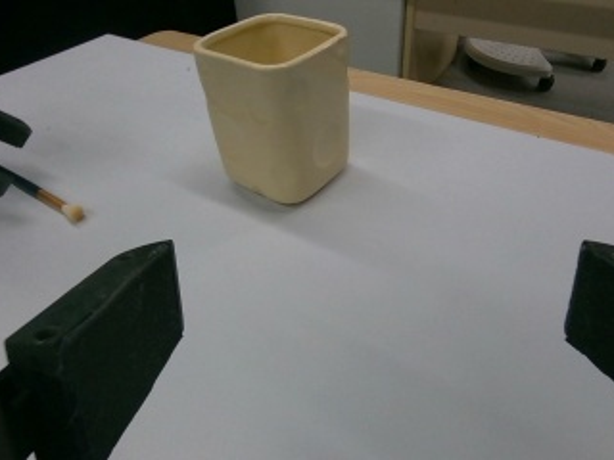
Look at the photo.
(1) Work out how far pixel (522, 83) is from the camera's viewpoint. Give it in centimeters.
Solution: 171.4 cm from the camera.
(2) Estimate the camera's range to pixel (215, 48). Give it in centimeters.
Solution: I'd say 28.5 cm.
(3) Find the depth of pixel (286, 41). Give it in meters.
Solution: Approximately 0.311 m.
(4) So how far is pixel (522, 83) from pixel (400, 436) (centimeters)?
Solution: Somewhere around 190.4 cm.
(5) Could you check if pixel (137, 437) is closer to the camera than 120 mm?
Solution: no
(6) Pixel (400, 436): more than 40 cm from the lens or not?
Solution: no
